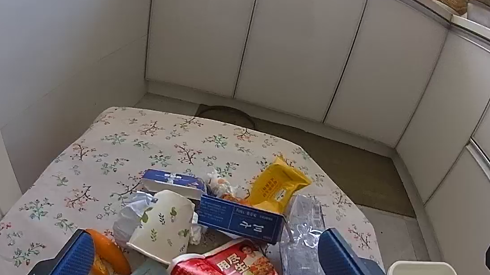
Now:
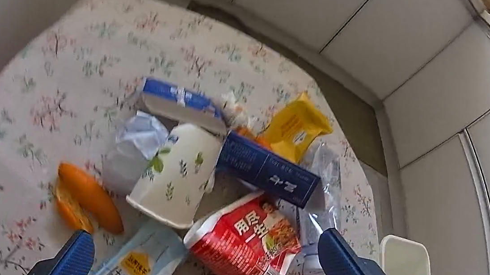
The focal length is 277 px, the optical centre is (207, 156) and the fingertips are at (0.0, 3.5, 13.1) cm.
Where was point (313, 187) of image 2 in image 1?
[278, 225]
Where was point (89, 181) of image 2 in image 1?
[107, 241]
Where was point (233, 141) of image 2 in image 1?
[206, 201]
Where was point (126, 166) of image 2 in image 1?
[128, 225]
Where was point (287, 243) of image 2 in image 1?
out of view
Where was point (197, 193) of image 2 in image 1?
[178, 238]
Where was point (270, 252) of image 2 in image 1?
out of view
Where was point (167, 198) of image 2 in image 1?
[152, 239]
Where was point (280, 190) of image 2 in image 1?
[251, 233]
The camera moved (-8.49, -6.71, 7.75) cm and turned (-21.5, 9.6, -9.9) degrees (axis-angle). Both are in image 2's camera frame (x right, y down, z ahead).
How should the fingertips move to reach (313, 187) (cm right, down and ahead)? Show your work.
Match in image 1: (278, 225)
Lens distortion: small
Without the rotation = (278, 225) rotated by (21.5, -9.6, 9.9) degrees = (225, 126)
Shift in x = 225 - 313 = -88 px
Pixels from centre = 225 - 207 = 18 px
Depth = (focal length · move right - pixels from centre · move ahead) / shift = (277 · (-8.49) - 18 · 7.75) / (-88) = (-2351.73 - 139.5) / (-88) = -2491.23 / (-88) = 28.3 cm
Right of the camera ≈ 11.4 cm
Down from the camera ≈ 3.4 cm
Offset = (right, down, depth) - fingertips = (11.4, 3.4, 28.3) - (0.0, 3.5, 13.1) = (11.4, -0.1, 15.2) cm
Would the fingertips close on that exact spot? no
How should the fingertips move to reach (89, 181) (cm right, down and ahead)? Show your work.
Match in image 1: (107, 241)
Lens distortion: too large to triangulate
Depth ≈ 24.1 cm
Right of the camera ≈ -11.0 cm
Down from the camera ≈ 2.3 cm
Offset = (right, down, depth) - fingertips = (-11.0, 2.3, 24.1) - (0.0, 3.5, 13.1) = (-11.0, -1.2, 11.0) cm
Would the fingertips close on that exact spot? no
